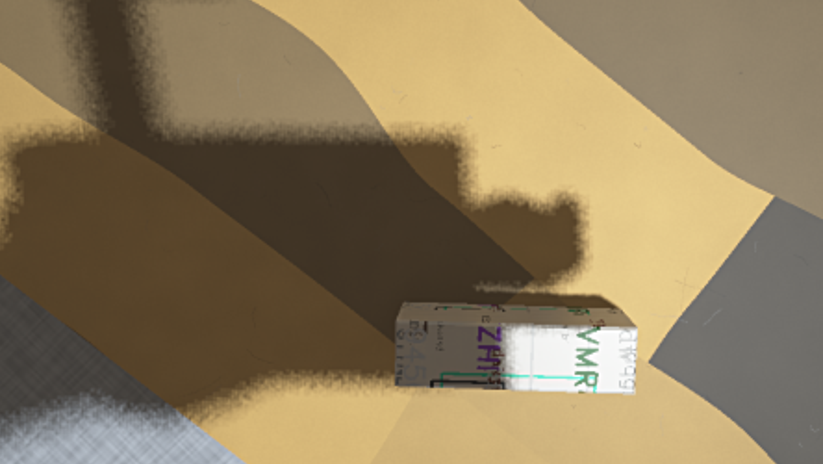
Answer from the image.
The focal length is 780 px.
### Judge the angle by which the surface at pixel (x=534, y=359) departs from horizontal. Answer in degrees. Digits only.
0

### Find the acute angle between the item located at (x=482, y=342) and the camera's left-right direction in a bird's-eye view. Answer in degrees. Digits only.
1

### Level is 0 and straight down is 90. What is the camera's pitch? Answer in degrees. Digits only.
82

